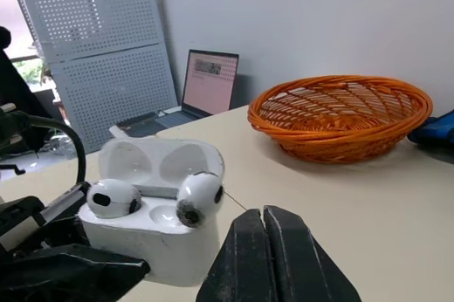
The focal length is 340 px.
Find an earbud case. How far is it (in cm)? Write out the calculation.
Position in the image: (178, 251)
Endpoints: (146, 261), (156, 137)
Span in pixels = √((156 - 146)² + (261 - 137)²) = 124 px
Physical span ≈ 5.0 cm
Distance from the camera = focal length × physical span / span in pixels = 340 × 5.0 / 124 = 13.7 cm
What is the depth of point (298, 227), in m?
0.08
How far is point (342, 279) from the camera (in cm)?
6.7
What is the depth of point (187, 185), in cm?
12.5
